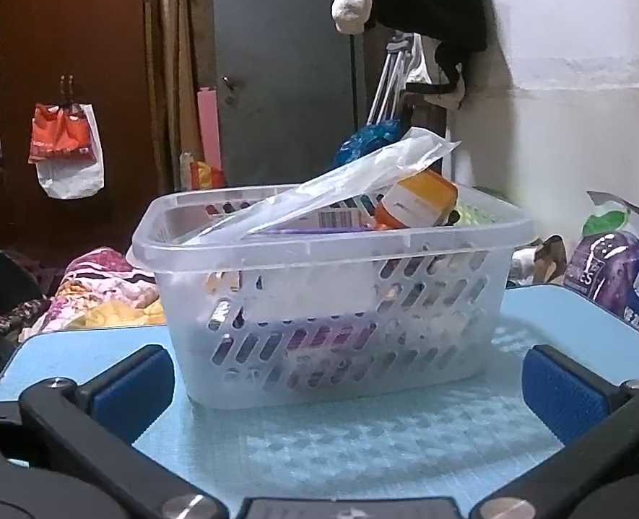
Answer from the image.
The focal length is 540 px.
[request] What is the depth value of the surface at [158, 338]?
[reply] around 0.49 metres
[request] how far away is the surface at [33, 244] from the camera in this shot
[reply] around 2.40 metres
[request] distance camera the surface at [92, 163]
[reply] around 2.31 metres
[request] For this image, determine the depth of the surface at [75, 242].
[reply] around 2.44 metres
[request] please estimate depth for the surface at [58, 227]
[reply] around 2.41 metres
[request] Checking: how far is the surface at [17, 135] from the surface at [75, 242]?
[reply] around 0.60 metres
